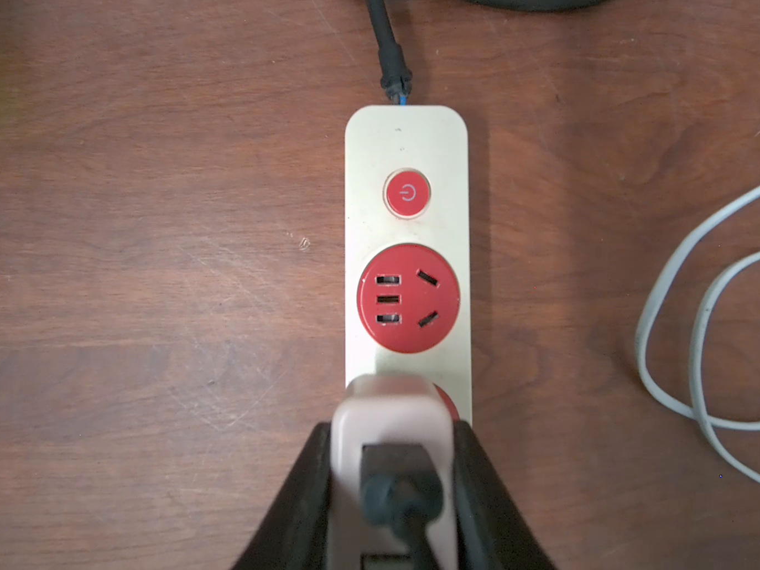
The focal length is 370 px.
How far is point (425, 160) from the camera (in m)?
0.137
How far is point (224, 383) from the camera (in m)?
0.156
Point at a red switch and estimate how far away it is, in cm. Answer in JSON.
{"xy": [407, 191], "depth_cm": 13.6}
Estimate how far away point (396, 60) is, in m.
0.140
